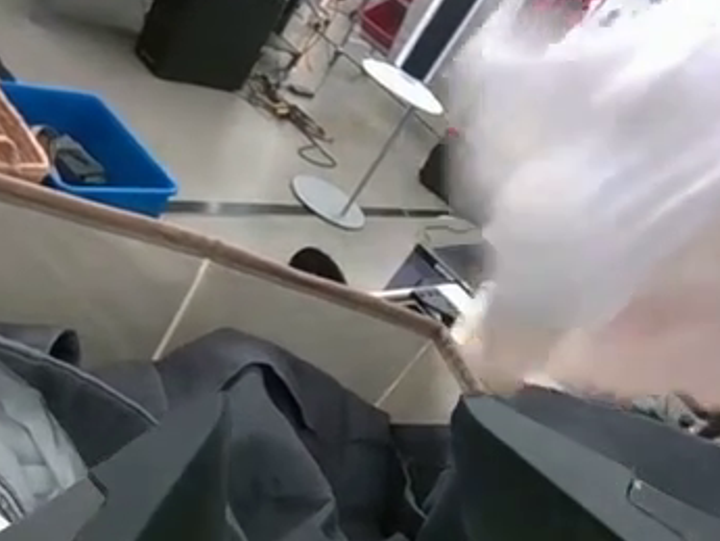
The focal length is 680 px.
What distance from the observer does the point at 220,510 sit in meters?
0.09

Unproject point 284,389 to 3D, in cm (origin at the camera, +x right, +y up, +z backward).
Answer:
(-3.7, -5.7, -32.2)

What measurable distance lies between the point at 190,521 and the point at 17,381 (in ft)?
0.59

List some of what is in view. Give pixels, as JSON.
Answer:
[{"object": "dark clothes", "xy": [303, 429]}]

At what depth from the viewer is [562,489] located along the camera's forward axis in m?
0.07

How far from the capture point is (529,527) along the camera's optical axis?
0.258 feet

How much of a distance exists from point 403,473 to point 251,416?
111mm

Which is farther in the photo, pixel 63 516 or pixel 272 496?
pixel 272 496

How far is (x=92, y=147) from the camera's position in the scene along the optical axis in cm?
242.0

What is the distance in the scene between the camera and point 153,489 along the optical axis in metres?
0.07

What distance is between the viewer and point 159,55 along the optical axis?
11.674 ft

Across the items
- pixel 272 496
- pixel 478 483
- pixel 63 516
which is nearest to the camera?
pixel 63 516

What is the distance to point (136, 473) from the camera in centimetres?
7.1

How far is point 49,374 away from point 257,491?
0.322 feet

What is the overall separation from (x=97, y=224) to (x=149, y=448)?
24.6 cm

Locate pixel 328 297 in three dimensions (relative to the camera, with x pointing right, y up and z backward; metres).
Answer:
(-0.018, -0.015, -0.366)

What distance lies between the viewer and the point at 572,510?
70 mm

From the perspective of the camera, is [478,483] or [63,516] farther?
[478,483]
